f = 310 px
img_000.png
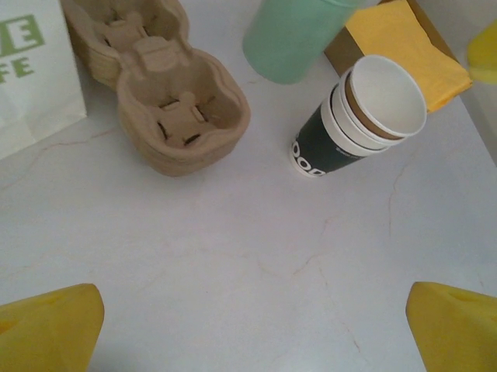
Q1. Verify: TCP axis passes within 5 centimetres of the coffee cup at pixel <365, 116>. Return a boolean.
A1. false

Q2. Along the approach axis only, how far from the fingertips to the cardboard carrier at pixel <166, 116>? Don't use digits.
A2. twenty-three centimetres

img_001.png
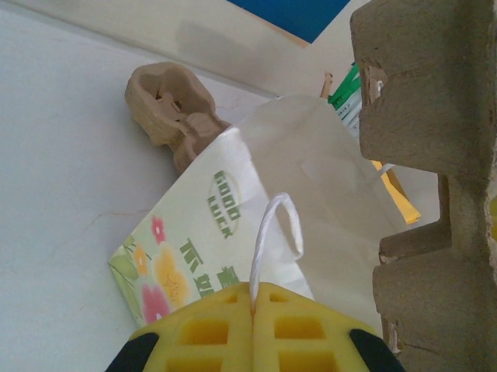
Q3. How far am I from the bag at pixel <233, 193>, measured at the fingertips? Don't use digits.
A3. nine centimetres

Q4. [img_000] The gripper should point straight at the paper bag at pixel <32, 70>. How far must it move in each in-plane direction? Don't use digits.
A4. left sixteen centimetres, then up five centimetres

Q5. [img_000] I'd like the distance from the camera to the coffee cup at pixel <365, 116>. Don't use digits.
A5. twenty-seven centimetres

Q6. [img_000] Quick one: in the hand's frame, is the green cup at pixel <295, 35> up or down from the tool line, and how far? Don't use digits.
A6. up eight centimetres

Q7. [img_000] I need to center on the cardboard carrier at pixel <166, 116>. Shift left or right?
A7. left

